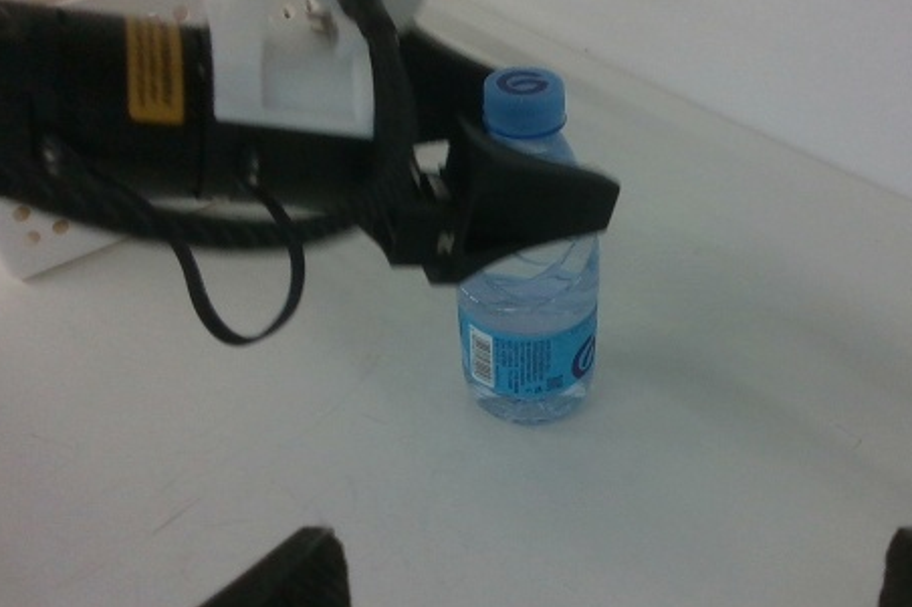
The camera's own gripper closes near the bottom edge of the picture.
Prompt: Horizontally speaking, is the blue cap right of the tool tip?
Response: no

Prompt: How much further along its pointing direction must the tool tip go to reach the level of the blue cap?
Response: 24.1 centimeters

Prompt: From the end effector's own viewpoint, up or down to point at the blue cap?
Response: up

